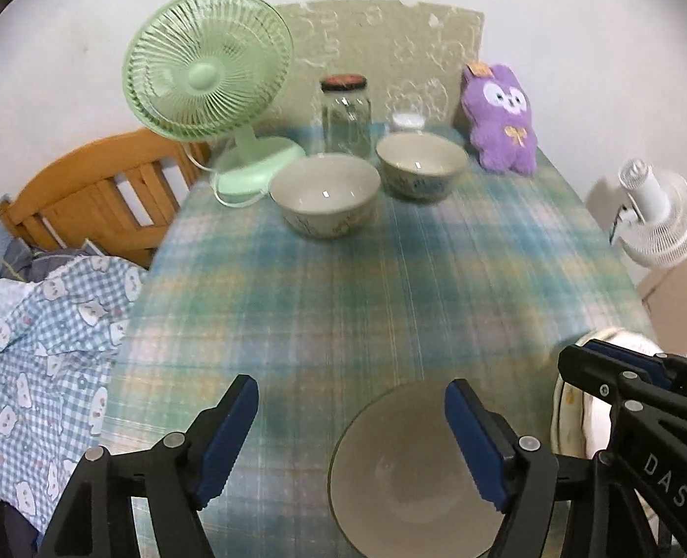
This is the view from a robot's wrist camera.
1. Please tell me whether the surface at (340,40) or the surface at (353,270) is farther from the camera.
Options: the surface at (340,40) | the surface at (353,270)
the surface at (340,40)
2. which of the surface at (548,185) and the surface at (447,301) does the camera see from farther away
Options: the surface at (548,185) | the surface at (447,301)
the surface at (548,185)
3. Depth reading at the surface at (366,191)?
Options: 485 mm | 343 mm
343 mm
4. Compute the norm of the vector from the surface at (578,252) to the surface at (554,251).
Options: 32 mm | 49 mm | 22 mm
49 mm
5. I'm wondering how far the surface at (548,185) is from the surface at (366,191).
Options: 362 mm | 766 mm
362 mm
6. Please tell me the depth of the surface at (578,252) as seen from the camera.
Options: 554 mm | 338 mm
338 mm
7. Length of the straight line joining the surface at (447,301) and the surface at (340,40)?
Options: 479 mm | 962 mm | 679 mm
479 mm
